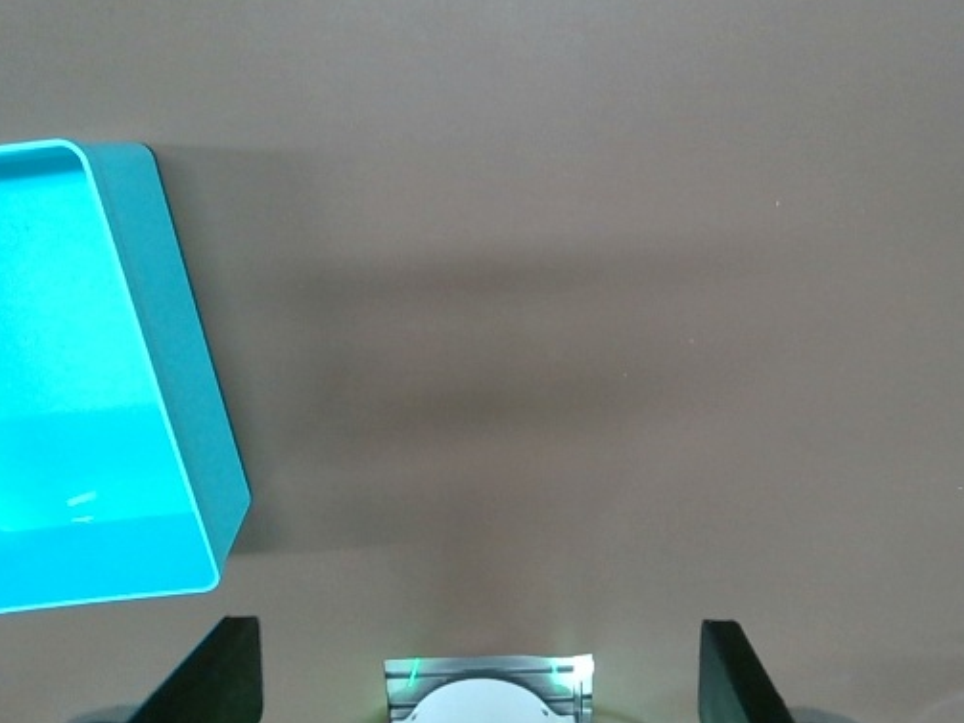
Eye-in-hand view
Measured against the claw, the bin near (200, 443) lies left.
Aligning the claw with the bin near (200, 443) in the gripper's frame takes 229 mm left and 34 mm down.
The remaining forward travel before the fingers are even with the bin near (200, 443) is 367 mm.
